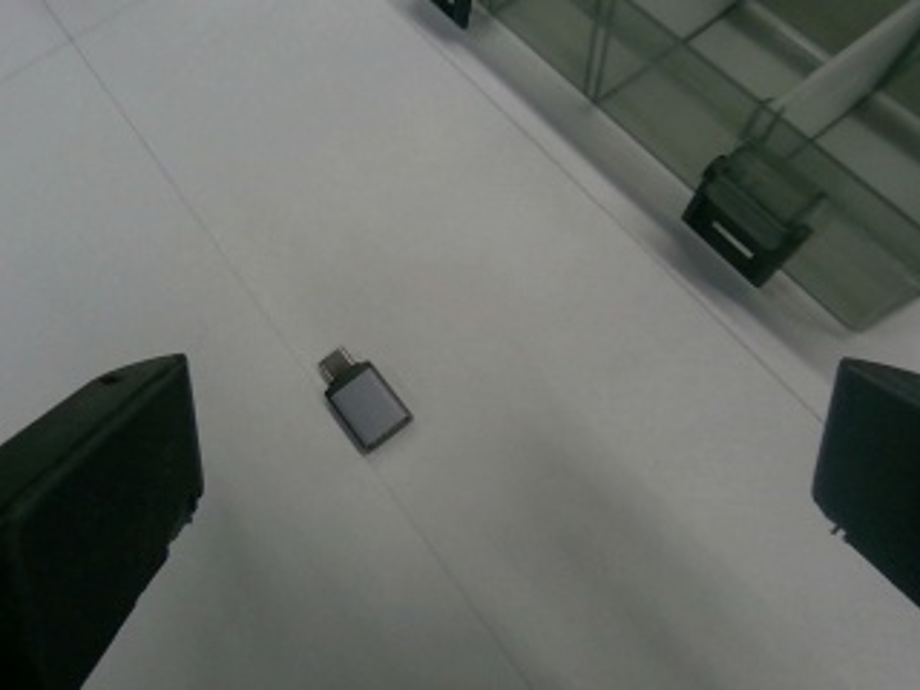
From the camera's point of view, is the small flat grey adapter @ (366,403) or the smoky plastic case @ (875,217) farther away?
small flat grey adapter

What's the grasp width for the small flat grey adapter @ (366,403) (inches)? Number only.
0.6

